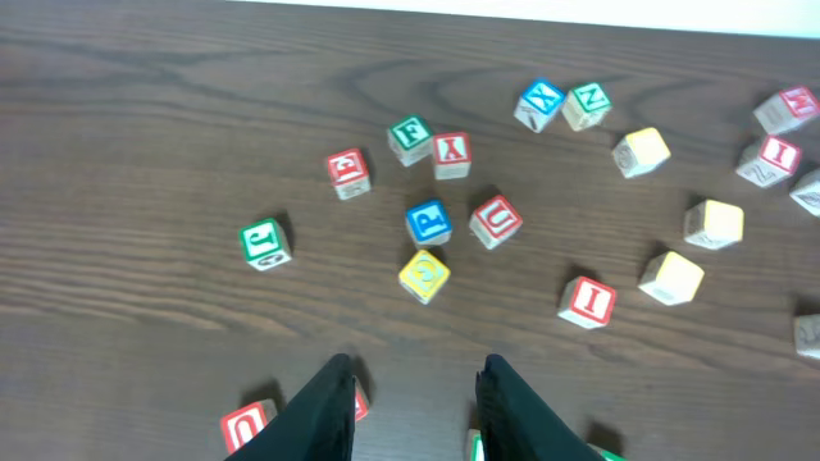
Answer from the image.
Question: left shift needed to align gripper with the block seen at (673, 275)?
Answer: Nope

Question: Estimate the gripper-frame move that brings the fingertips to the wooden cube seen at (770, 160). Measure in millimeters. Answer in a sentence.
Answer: Using the gripper's own axes, the move from the fingertips to the wooden cube seen at (770, 160) is 314 millimeters right, 32 millimeters down and 282 millimeters forward.

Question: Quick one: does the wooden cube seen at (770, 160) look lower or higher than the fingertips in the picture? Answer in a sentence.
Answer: In the picture, the wooden cube seen at (770, 160) appears higher than the fingertips.

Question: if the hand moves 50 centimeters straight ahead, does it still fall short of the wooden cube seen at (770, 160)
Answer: Nope

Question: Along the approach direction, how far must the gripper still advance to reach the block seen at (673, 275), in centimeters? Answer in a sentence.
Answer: Looking down the gripper's axis, the fingertips are behind the block seen at (673, 275) by 20.8 centimeters.

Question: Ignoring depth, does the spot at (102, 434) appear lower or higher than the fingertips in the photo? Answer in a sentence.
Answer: In the photo, the spot at (102, 434) appears lower than the fingertips.

